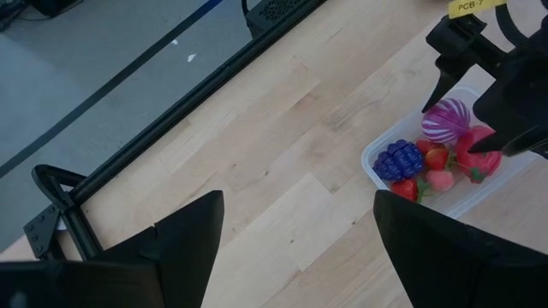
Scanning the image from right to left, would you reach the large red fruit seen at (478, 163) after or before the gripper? before
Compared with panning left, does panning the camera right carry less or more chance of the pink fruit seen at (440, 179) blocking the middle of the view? more
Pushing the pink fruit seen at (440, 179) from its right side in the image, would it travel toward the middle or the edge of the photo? the middle
